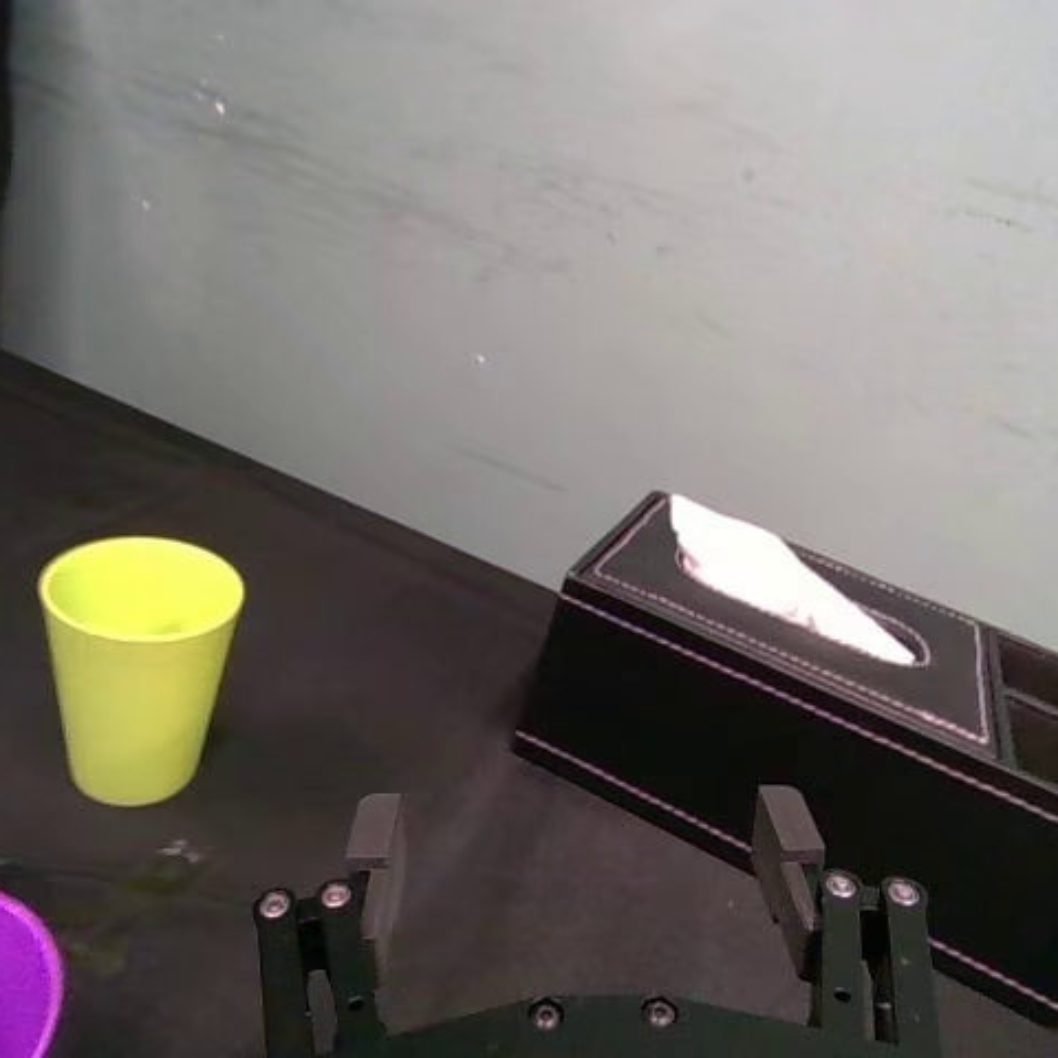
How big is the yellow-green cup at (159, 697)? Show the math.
Physical span ~ 9.4 cm
Endpoints: (133, 539), (175, 791)
Span in pixels = sqrt((175 - 133)**2 + (791 - 539)**2) = 255 px
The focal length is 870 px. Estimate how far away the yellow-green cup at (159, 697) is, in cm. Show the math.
Depth = focal length * physical span / span in pixels = 870 * 9.4 / 255 = 32.1 cm
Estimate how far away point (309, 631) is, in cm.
43.1
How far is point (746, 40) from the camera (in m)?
0.614
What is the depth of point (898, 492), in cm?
66.9
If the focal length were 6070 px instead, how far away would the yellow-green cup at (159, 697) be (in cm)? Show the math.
Depth = focal length * physical span / span in pixels = 6070 * 9.4 / 255 = 223.8 cm
